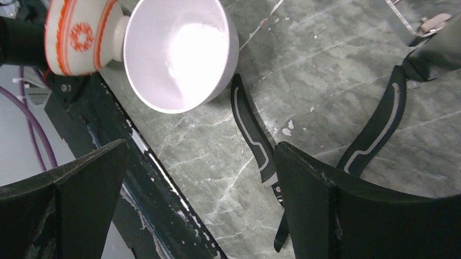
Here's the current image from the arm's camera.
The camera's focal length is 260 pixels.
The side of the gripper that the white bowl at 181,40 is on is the left.
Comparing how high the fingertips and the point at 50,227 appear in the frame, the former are higher.
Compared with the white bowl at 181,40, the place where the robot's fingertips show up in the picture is lower.
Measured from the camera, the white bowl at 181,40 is 26.5 cm away.
